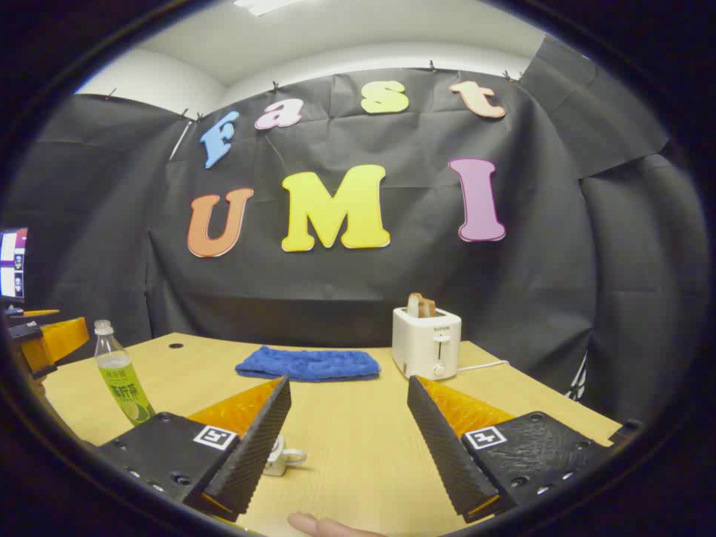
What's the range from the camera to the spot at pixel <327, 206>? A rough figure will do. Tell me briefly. It's about 74 cm away.
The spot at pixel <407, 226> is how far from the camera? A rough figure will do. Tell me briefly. 69 cm from the camera.
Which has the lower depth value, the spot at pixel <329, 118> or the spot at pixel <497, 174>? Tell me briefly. Closer: the spot at pixel <497, 174>
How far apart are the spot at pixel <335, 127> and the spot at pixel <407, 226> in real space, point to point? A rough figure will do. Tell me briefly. Roughly 54 cm.
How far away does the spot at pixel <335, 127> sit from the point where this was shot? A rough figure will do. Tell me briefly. Approximately 77 cm.
